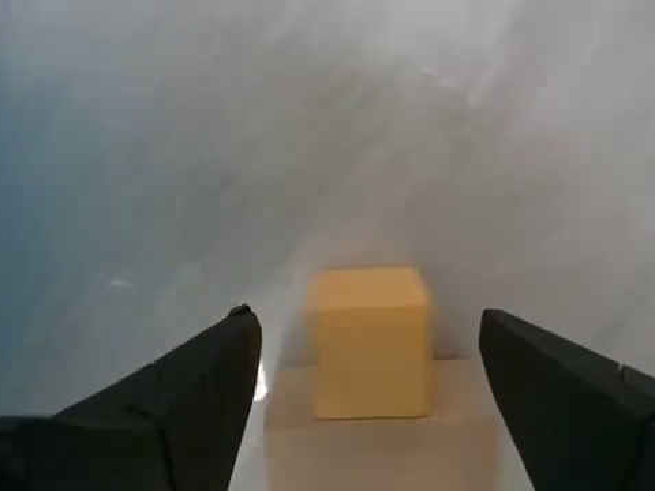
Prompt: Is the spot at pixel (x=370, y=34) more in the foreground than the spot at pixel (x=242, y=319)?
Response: No

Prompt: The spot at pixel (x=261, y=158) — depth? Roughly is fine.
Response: 140mm

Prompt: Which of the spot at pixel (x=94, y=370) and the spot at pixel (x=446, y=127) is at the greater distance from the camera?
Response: The spot at pixel (x=94, y=370)

